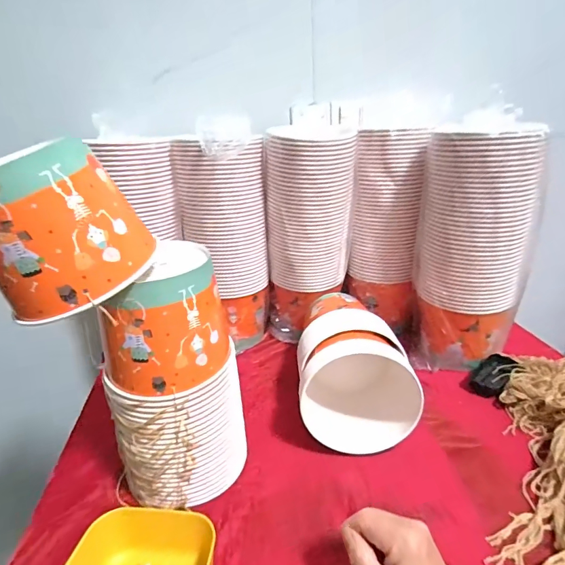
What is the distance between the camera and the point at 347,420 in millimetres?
576

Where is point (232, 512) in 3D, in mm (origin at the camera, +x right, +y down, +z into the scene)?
(-64, 294, 494)

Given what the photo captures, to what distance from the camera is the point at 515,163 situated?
0.57m

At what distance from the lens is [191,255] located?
0.47 metres

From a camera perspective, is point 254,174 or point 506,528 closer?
point 506,528

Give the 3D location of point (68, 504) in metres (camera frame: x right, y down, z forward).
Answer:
(-0.280, 0.290, 0.506)

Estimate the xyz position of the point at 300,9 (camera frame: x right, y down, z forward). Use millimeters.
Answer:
(36, -549, 778)

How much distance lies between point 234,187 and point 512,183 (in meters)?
0.46

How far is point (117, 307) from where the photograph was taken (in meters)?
0.40

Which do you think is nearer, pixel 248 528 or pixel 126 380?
pixel 126 380

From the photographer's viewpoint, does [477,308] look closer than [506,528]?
No

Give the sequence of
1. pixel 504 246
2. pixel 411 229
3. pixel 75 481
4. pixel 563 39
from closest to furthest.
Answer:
pixel 75 481
pixel 504 246
pixel 411 229
pixel 563 39

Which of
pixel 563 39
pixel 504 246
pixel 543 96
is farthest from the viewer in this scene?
pixel 543 96

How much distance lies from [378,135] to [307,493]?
1.963 feet

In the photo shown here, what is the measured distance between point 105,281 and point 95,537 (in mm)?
275

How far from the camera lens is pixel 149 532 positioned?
44.2 cm

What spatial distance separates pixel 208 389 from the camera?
466 millimetres

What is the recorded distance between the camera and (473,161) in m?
0.60

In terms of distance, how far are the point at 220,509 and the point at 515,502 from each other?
37.7 cm

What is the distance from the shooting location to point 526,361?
70.0 centimetres

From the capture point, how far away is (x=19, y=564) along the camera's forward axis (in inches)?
16.88

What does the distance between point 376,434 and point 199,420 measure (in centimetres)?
25.8

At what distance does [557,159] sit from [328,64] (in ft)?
3.42
